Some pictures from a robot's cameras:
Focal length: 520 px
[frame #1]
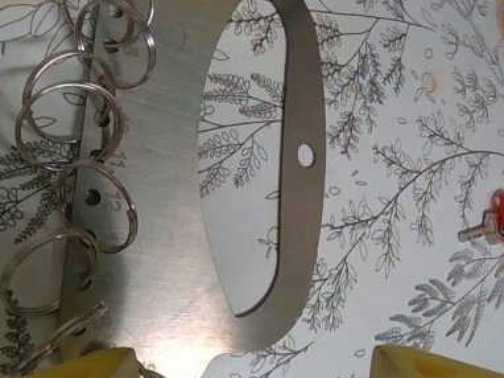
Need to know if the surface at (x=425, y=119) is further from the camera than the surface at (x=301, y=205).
yes
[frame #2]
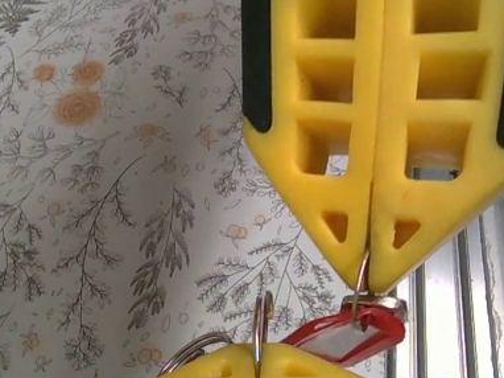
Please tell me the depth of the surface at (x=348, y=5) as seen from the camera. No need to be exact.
0.09m from the camera.
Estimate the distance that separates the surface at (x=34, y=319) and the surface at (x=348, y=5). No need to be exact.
That's roughly 0.31m.
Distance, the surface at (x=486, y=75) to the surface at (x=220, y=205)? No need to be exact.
Around 0.30m.
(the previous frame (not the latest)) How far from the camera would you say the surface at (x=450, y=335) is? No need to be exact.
0.21m.
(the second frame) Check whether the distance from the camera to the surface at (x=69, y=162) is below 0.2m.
no
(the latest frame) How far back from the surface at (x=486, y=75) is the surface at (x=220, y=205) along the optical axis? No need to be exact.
0.29m.
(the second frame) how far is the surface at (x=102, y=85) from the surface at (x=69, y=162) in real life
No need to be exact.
Straight line: 0.08m.
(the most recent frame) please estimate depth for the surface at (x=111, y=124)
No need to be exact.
Close to 0.41m.
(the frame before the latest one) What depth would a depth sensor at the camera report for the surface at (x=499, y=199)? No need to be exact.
It's roughly 0.24m from the lens.
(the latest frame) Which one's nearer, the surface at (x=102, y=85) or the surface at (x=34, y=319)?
the surface at (x=34, y=319)
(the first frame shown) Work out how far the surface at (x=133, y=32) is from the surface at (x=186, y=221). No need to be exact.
About 0.05m, straight-line.
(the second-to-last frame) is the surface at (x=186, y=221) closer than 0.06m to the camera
no
